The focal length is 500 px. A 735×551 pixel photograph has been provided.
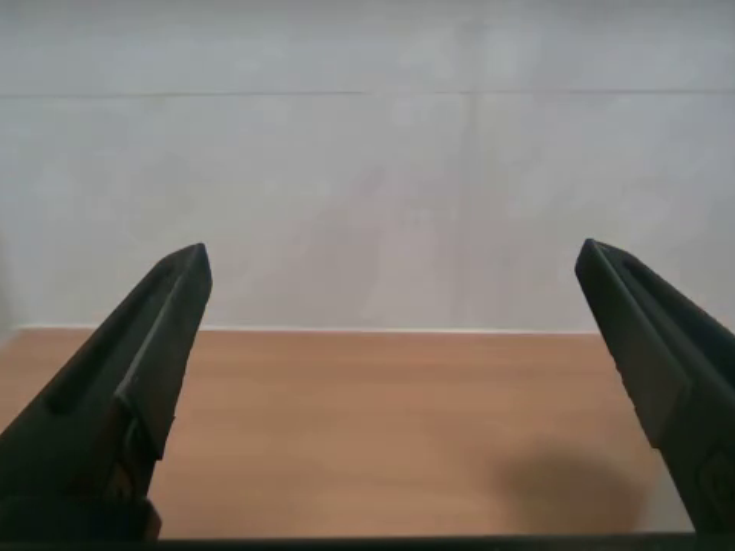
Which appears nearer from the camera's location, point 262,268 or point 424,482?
point 424,482

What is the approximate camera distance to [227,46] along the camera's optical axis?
2.276ft

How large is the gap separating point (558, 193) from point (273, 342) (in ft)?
1.68

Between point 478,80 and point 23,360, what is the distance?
800mm

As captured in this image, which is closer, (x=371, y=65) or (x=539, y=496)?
(x=539, y=496)

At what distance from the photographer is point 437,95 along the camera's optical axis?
722 millimetres

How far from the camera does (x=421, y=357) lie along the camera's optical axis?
79.2 cm

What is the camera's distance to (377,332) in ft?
2.83

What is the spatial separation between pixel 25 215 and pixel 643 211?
3.256 feet

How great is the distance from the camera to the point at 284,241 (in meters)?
0.81

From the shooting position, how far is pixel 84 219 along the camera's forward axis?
796 mm

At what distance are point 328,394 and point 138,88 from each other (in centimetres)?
51.7

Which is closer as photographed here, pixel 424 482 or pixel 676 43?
pixel 424 482

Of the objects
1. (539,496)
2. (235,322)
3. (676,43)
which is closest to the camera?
(539,496)

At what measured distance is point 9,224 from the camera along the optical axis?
799 millimetres

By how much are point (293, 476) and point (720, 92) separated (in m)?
0.79

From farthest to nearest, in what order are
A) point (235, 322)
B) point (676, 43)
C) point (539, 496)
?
point (235, 322), point (676, 43), point (539, 496)

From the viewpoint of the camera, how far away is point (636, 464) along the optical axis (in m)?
0.59

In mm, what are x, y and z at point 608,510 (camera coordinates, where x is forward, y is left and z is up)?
(523, -254, -248)

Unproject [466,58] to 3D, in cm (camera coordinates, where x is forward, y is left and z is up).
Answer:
(70.3, -13.7, 30.3)

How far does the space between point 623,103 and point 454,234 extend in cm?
30.9

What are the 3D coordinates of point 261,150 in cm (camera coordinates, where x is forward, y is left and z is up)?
(75.2, 16.1, 18.7)

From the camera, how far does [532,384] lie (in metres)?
0.73
